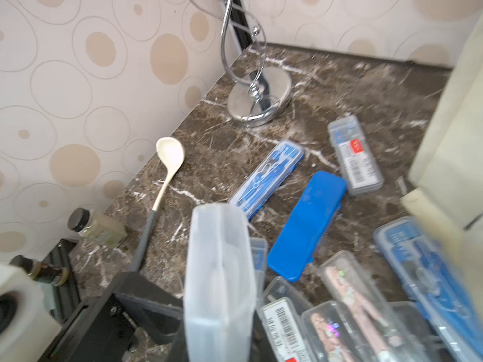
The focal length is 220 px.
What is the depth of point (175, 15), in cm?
51.3
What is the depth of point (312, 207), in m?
0.32
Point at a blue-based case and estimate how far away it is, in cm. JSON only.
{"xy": [434, 288], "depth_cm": 23.0}
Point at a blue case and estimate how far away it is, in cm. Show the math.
Location: (314, 211)
Edges: (280, 275), (334, 175)
Apparent span = sqrt((334 - 280)^2 + (275 - 175)^2) = 114 px
Actual span ≈ 15.8 cm
Distance from the camera = focal length * actual span / apparent span = 220 * 15.8 / 114 = 30.5 cm
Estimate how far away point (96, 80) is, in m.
0.47
